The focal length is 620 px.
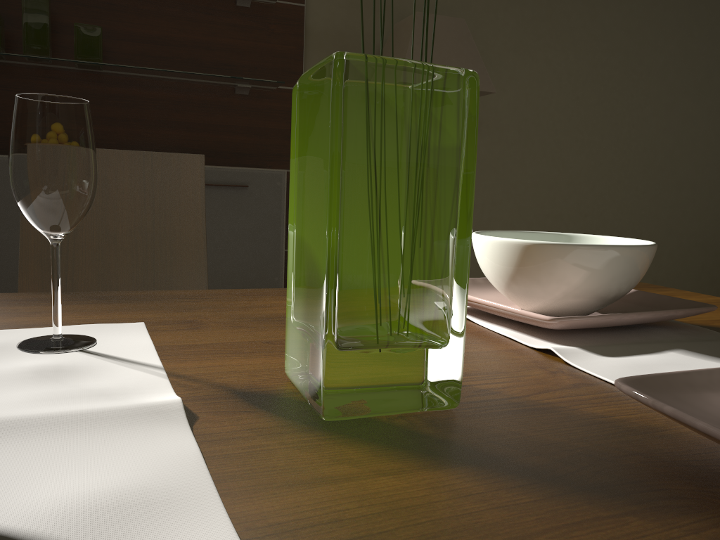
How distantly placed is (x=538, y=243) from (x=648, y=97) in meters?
3.76

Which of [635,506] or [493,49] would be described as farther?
[493,49]

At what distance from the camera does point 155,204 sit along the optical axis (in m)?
1.31

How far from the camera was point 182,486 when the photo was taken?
1.08 ft

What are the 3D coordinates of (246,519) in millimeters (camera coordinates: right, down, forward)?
(-56, 122, 305)

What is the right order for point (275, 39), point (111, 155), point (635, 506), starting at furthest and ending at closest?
point (275, 39) → point (111, 155) → point (635, 506)

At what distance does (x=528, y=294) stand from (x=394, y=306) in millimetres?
380

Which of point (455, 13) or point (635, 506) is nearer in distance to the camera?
point (635, 506)

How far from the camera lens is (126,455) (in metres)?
0.36

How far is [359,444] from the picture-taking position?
40 centimetres

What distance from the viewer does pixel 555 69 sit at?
12.1 feet

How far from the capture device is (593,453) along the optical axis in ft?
1.32

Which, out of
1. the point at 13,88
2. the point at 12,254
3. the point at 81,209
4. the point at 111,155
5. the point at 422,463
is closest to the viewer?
the point at 422,463

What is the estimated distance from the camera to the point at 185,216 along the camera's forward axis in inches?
52.2

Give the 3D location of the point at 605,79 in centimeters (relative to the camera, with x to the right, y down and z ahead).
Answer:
(150, -117, 382)

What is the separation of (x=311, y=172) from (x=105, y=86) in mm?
2719

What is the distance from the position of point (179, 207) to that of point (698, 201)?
3947mm

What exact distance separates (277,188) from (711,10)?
320 centimetres

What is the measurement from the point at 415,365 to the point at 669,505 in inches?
7.1

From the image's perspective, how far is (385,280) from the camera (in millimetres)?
434

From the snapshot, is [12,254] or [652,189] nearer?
[12,254]

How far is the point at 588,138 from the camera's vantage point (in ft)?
12.6

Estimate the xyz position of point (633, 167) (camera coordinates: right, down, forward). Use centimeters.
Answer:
(175, -65, 398)
